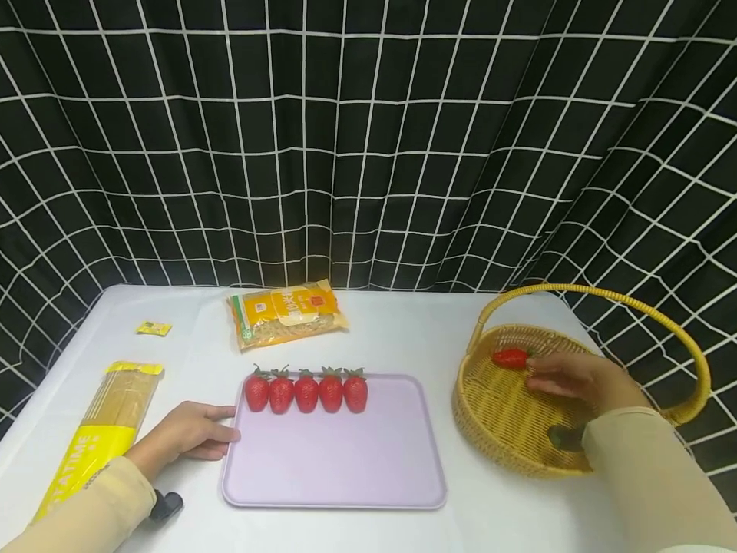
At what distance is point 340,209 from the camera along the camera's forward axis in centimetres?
65.0

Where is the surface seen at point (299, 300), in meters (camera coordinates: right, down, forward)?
(-0.137, 0.054, 0.717)

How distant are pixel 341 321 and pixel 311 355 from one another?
101mm

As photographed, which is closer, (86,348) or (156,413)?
(156,413)

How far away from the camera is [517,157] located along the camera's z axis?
657 mm

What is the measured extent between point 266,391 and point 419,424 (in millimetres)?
244

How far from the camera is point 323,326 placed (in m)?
0.70

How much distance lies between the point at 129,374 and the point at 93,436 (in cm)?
10.8

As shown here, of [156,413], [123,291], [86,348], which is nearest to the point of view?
[156,413]

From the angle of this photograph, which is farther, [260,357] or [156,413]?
[260,357]

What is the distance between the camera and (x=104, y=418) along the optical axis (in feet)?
1.61

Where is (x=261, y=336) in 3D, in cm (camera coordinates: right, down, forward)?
(-19.8, 12.3, 65.8)

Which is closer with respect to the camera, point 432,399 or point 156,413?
point 156,413

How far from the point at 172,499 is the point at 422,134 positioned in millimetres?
657

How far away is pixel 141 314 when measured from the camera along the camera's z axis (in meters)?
0.67

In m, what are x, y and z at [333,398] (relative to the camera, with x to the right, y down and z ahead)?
(-0.057, 0.215, 0.580)

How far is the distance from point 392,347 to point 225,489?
366mm

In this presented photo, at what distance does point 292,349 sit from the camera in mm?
653

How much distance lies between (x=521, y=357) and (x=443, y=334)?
136 mm

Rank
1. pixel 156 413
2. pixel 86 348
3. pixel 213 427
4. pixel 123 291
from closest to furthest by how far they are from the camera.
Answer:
1. pixel 213 427
2. pixel 156 413
3. pixel 86 348
4. pixel 123 291

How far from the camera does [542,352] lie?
0.69 metres

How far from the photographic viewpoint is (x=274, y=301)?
703mm

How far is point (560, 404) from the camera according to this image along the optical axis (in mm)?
639
